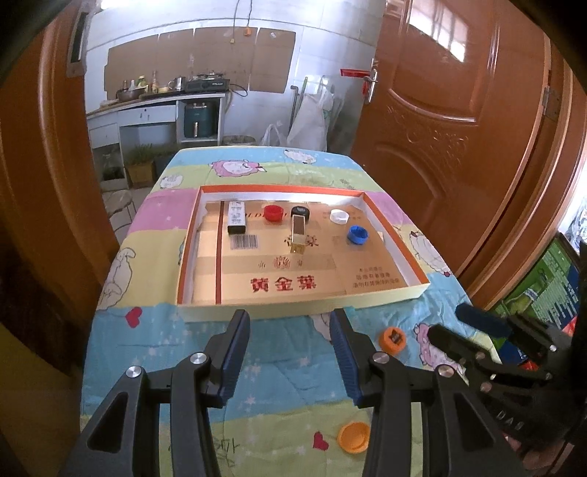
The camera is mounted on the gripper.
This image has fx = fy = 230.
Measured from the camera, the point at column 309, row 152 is 65 cm away.
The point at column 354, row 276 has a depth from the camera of 29 cm.
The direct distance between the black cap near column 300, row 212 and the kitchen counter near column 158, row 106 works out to 156 cm.
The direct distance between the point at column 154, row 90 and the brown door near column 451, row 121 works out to 215 cm.
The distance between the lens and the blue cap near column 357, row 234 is 34 cm.
